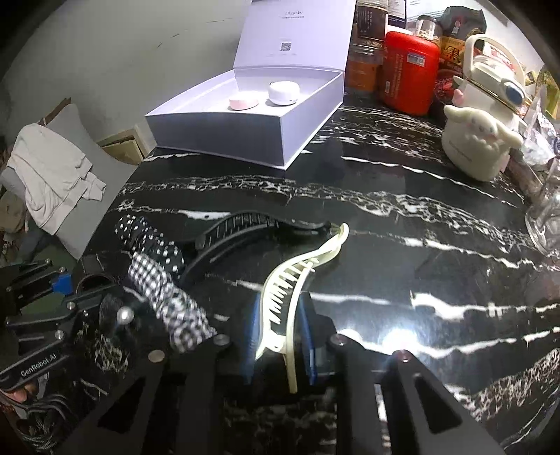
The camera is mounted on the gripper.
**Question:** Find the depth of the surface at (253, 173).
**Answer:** Roughly 8.1 inches

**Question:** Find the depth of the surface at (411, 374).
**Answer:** Roughly 2.1 inches

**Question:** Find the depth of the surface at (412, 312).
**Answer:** Roughly 4.6 inches

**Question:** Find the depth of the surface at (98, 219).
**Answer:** Roughly 22.5 inches

